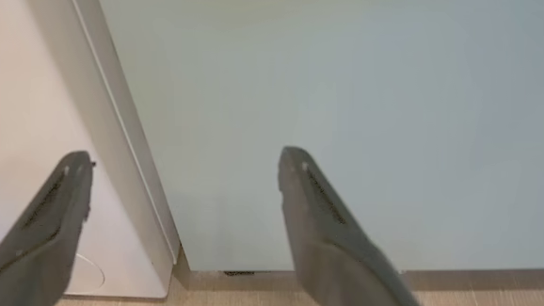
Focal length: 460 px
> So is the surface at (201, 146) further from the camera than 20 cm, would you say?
Yes
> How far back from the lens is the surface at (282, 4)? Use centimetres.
23.9 cm from the camera.
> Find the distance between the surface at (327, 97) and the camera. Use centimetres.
It's about 29.1 cm away.
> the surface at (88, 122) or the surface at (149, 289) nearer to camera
I'd say the surface at (88, 122).
